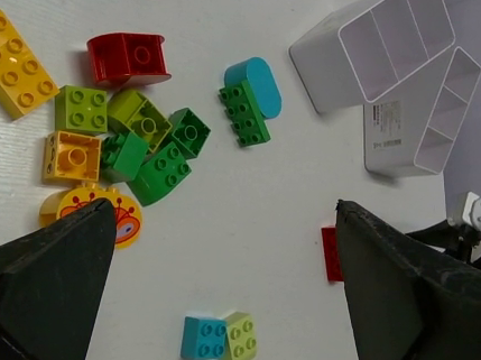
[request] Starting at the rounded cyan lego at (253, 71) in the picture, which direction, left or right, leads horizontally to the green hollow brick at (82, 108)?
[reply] left
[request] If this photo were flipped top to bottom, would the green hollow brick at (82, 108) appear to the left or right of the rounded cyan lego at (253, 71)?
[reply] left
